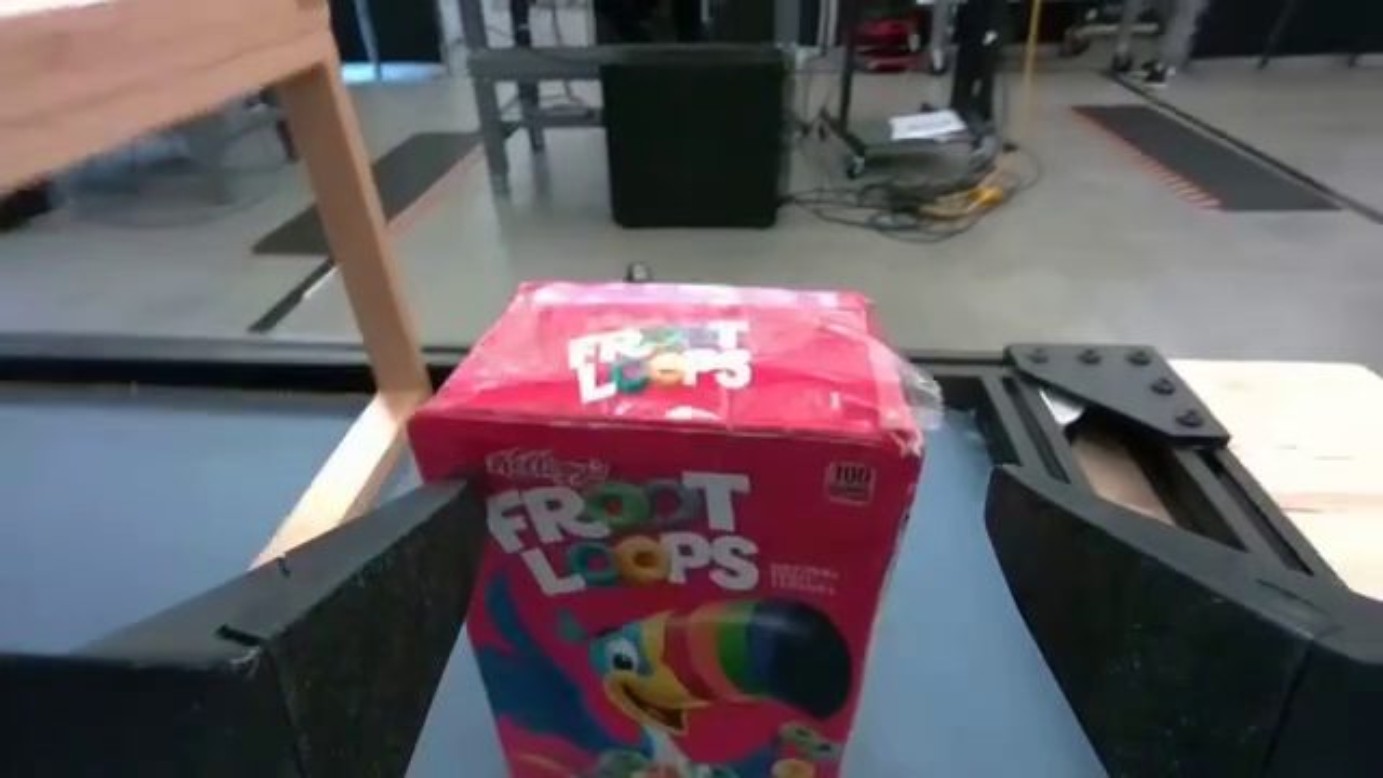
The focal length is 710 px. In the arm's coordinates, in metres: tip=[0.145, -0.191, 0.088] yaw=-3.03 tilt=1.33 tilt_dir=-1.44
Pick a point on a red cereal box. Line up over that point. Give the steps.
Red cereal box: pixel (688, 519)
Where the gripper would land: (754, 502)
Gap right in the picture ≈ -0.010 m
Gap up in the picture ≈ -0.005 m
Picture right, in the arm's axes = (cos(yaw), sin(yaw)) = (cos(-3.03), sin(-3.03)) = (-0.994, -0.111)
Picture up, in the arm's axes = (-sin(yaw), cos(yaw)) = (0.111, -0.994)
Move = gap right * picture right + gap up * picture up = -0.010 * (-0.994, -0.111) + (-0.005) * (0.111, -0.994) = (0.009, 0.006) m
Target = tip + move = (0.145, -0.191) + (0.009, 0.006) = (0.154, -0.185) m
Length of the move = sqrt(0.009^2 + 0.006^2) = 0.011 m
Already lined up (within 0.02 m)? 0.011 < 0.02, so yes
